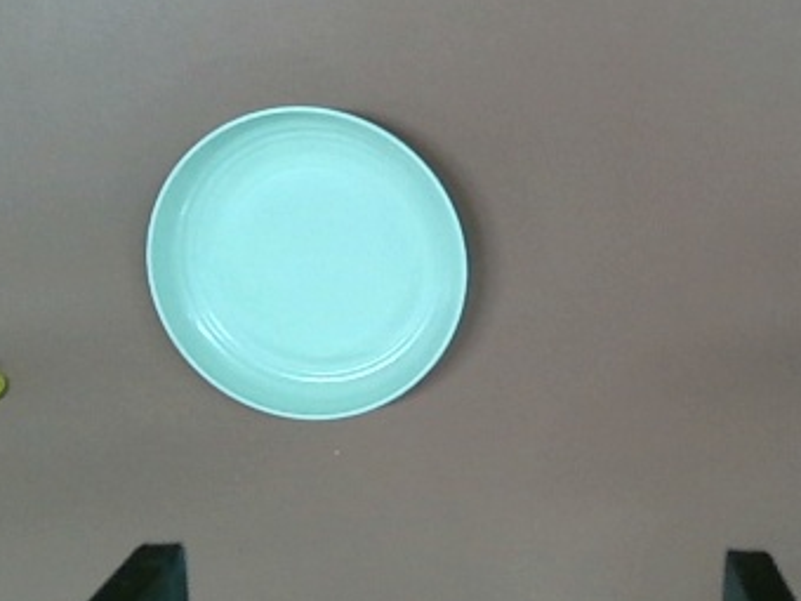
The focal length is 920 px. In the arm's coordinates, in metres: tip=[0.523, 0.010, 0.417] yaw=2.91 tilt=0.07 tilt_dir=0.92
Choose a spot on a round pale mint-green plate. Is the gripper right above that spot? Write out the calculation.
Round pale mint-green plate: at (307, 248)
Going straight down, the gripper lands at: (520, 213)
Gap right in the picture ~ -0.136 m
Gap up in the picture ~ -0.021 m
Picture right, in the arm's axes = (cos(yaw), sin(yaw)) = (cos(2.91), sin(2.91)) = (-0.973, 0.230)
Picture up, in the arm's axes = (-sin(yaw), cos(yaw)) = (-0.230, -0.973)
Move = gap right * picture right + gap up * picture up = -0.136 * (-0.973, 0.230) + (-0.021) * (-0.230, -0.973) = (0.137, -0.011) m
New position = tip + move = (0.523, 0.010) + (0.137, -0.011) = (0.660, -0.001) m
Length of the move = sqrt(0.137**2 + (-0.011)**2) = 0.137 m
Lined up (within 0.02 m)? 0.137 >= 0.02, so no
